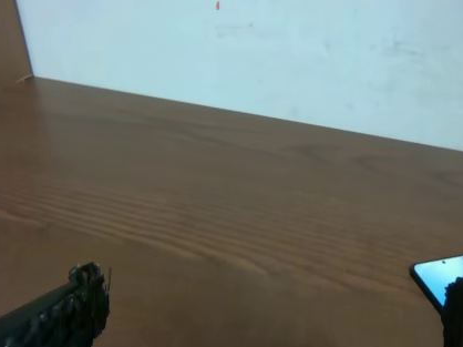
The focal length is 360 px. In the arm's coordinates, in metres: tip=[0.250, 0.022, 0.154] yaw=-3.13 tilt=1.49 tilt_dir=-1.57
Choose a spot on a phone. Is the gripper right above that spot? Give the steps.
Phone: at (433, 273)
Going straight down, the gripper lands: below the picture
Error right in the picture ≈ 0.168 m
Error up in the picture ≈ 0.176 m
Picture right, in the arm's axes = (cos(yaw), sin(yaw)) = (cos(-3.13), sin(-3.13)) = (-1.000, -0.012)
Picture up, in the arm's axes = (-sin(yaw), cos(yaw)) = (0.012, -1.000)
Move = error right × picture right + error up × picture up = 0.168 × (-1.000, -0.012) + 0.176 × (0.012, -1.000) = (-0.166, -0.178) m
Goal = tip + move = (0.250, 0.022) + (-0.166, -0.178) = (0.084, -0.156) m
Length of the move = √((-0.166)² + (-0.178)²) = 0.243 m
Lined up (within 0.02 m)? 0.243 ≥ 0.02, so no
